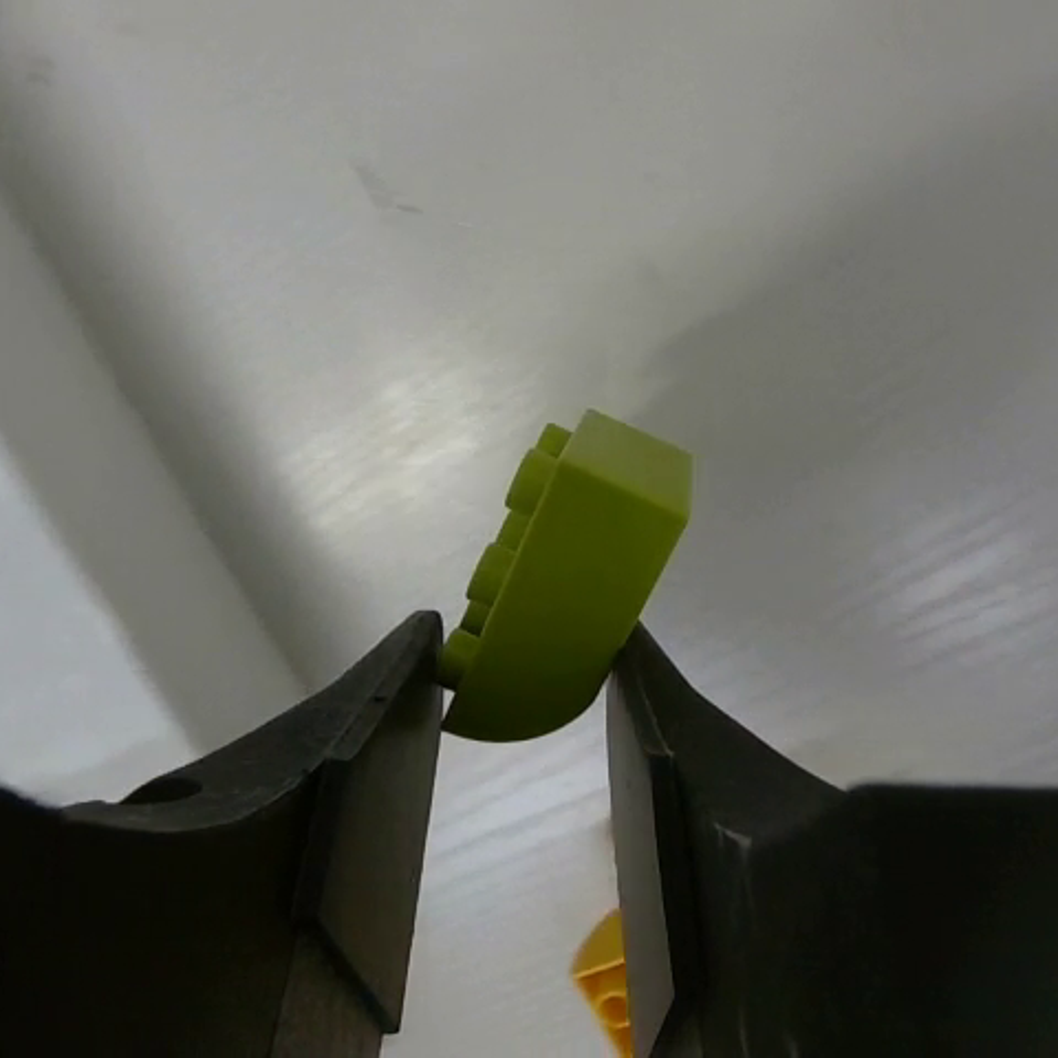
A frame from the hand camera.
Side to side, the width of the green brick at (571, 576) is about 24 mm.
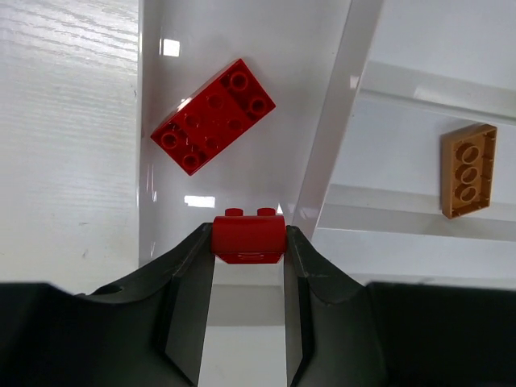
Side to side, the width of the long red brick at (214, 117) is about 31 mm.
